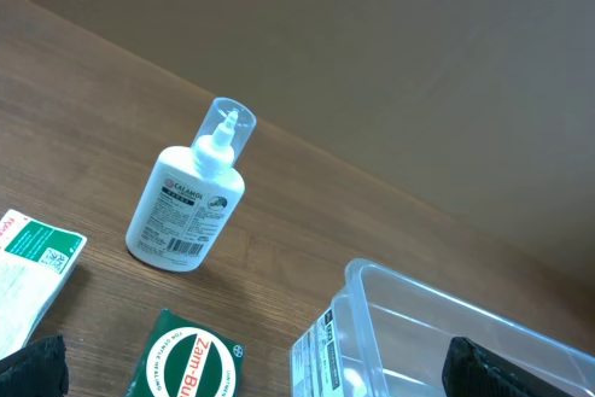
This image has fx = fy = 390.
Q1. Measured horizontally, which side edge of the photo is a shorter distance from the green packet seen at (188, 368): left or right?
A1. left

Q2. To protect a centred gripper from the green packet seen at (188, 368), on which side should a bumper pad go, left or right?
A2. left

